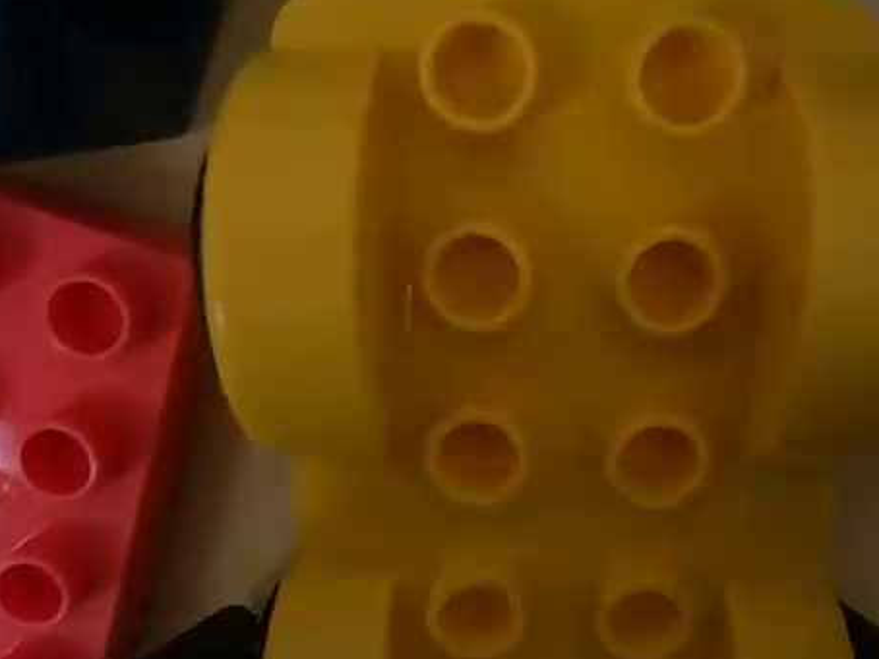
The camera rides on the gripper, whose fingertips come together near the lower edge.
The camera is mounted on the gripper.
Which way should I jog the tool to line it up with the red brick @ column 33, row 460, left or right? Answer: left
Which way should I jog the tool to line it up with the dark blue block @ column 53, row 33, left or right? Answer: left
